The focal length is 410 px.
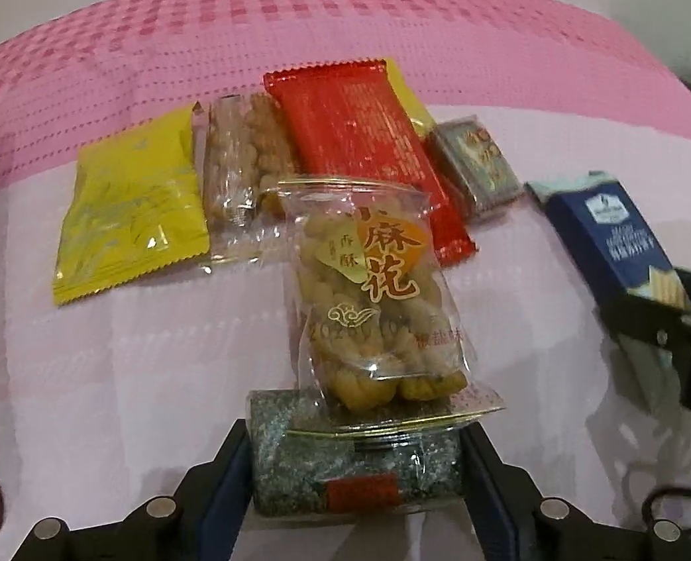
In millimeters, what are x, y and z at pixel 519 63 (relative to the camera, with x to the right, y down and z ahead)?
(137, -178, 273)

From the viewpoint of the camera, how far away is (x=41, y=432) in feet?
0.38

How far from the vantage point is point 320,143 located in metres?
0.16

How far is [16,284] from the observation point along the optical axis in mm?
144

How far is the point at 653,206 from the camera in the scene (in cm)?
20.9

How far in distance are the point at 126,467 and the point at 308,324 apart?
0.08 metres

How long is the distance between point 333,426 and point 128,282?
103mm

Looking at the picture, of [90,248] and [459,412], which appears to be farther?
[90,248]

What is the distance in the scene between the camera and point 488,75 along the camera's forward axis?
253mm

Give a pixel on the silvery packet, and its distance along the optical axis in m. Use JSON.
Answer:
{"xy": [354, 469], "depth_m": 0.096}

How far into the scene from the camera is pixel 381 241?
117 mm

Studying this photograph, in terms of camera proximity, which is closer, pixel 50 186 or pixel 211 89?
pixel 50 186

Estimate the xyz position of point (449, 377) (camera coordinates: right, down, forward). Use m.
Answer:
(0.027, 0.025, 0.102)

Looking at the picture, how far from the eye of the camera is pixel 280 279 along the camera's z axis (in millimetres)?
154

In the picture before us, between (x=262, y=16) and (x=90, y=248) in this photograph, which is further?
(x=262, y=16)

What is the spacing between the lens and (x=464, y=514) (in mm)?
116

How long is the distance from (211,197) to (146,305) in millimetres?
49

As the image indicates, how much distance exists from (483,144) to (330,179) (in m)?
0.08
